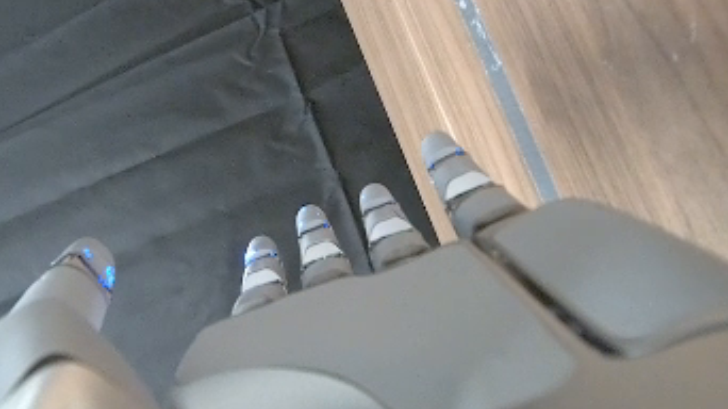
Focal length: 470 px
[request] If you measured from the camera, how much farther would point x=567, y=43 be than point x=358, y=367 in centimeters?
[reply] 13
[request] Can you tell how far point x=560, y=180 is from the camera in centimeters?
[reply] 24
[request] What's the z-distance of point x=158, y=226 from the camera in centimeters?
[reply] 51
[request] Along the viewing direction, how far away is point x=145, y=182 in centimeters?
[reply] 51
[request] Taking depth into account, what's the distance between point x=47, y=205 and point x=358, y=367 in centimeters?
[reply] 57
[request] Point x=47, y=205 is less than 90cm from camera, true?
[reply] Yes.
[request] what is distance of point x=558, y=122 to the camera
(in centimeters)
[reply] 22
